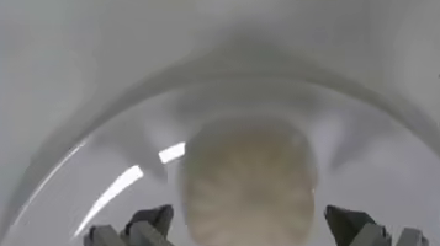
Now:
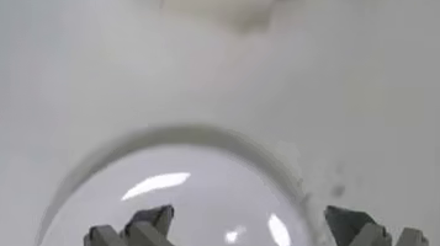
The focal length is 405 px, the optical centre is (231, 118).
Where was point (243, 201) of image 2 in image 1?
[348, 173]
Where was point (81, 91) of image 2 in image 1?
[30, 13]
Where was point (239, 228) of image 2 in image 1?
hidden
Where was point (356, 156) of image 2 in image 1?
out of view
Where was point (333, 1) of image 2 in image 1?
out of view
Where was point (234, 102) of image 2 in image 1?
out of view
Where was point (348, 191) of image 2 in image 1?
out of view
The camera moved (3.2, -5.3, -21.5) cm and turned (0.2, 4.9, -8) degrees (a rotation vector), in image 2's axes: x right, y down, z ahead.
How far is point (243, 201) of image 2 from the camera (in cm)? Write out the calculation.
Same point in image 1: (348, 173)
Lens distortion: small
Without the rotation = (348, 173) rotated by (-0.2, -4.9, 8) degrees = (303, 186)
Parallax in x = 303 - 243 = 60 px
Pixels from centre = 303 - 231 = 72 px
Depth = (focal length × move right - pixels from centre × move ahead) / parallax = (405 × 3.2 - 72 × (-21.5)) / 60 = (1296 - (-1548)) / 60 = 2844 / 60 = 47.4 cm
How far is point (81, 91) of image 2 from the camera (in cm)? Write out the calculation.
Same point in image 1: (30, 13)
Lens distortion: small
Without the rotation = (30, 13) rotated by (-0.2, -4.9, 8) degrees = (3, -21)
Parallax in y = -21 - 91 = -112 px
Pixels from centre = -21 - 118 = -139 px
Depth = (focal length × move down - pixels from centre × move ahead) / parallax = (405 × (-5.3) - (-139) × (-21.5)) / (-112) = (-2146.5 - 2988.5) / (-112) = -5135 / (-112) = 45.8 cm
